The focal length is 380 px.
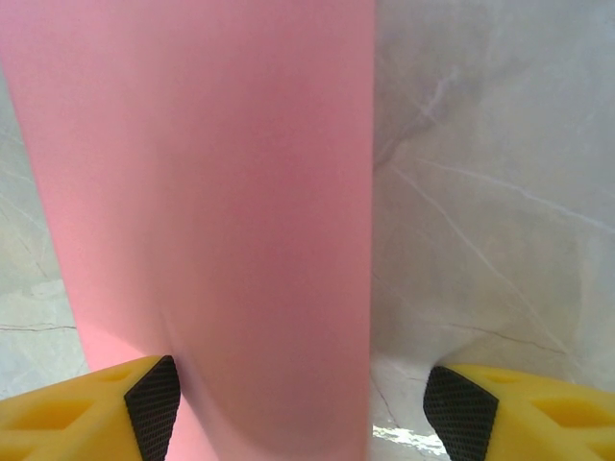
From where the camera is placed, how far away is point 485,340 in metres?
0.076

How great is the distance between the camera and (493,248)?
6.9 centimetres

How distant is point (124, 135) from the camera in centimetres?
7.9

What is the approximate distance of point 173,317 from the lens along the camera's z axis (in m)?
0.092

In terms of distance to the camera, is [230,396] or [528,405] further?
[230,396]

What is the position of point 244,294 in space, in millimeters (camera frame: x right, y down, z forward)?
(-13, 14, 87)

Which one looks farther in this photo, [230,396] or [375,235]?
[230,396]

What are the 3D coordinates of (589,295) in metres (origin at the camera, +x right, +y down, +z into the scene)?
(0.053, 0.012, 0.069)

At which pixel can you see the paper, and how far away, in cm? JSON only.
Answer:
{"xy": [211, 192], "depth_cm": 8.0}

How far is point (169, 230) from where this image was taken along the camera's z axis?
8.5 cm

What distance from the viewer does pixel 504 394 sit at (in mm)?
68

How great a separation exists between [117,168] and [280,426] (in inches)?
2.99

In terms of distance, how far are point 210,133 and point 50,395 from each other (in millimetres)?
59

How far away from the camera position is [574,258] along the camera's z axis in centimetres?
6.7

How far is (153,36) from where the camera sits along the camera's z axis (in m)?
0.071

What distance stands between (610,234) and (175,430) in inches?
4.48
